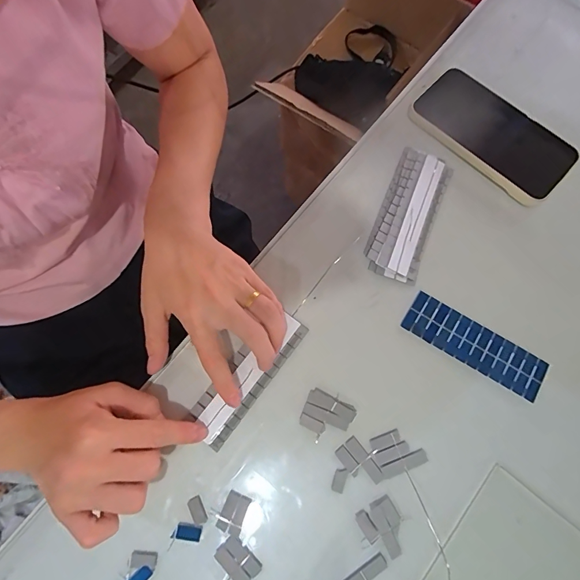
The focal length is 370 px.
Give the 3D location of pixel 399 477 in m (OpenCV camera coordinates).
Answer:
(0.089, 0.152, 0.303)

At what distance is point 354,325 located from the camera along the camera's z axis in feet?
1.086

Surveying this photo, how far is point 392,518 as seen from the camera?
29.5 cm

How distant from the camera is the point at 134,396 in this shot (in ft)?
0.977

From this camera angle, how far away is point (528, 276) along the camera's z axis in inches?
15.23

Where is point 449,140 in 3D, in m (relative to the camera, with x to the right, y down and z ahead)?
(0.161, -0.150, 0.371)

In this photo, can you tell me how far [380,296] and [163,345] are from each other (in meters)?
0.194

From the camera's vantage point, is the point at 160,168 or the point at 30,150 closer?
the point at 30,150

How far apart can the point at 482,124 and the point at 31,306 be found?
0.503 metres

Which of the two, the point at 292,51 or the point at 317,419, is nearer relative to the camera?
the point at 317,419

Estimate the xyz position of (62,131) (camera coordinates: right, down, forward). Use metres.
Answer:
(-0.161, -0.113, 0.264)

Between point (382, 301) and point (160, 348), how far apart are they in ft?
0.647

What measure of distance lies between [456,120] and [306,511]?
1.331 feet

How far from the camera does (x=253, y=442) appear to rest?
1.023 ft

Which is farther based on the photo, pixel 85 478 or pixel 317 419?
pixel 317 419

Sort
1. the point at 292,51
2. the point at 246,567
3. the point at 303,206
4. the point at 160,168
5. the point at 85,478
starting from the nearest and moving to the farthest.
1. the point at 85,478
2. the point at 246,567
3. the point at 160,168
4. the point at 303,206
5. the point at 292,51

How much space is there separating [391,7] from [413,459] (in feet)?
2.866

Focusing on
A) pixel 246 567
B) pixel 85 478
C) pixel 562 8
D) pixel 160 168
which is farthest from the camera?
pixel 562 8

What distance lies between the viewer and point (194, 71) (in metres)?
0.358

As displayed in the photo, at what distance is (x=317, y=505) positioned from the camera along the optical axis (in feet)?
0.979

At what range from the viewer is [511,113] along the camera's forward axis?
1.254 ft

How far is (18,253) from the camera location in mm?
341

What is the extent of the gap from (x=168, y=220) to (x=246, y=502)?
9.26 inches
